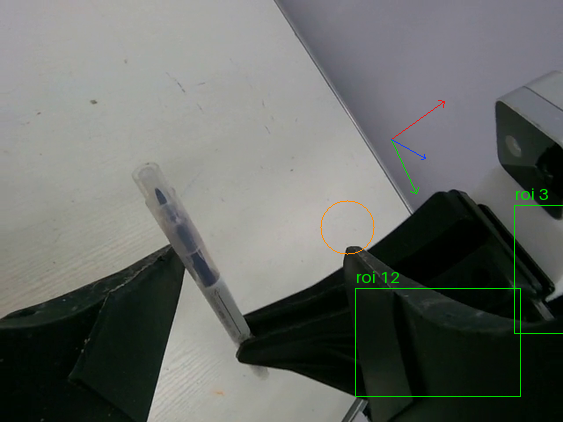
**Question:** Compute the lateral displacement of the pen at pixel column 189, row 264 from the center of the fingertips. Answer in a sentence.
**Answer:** The sideways correction needed to align the end effector with the pen at pixel column 189, row 264 is 2.9 cm left.

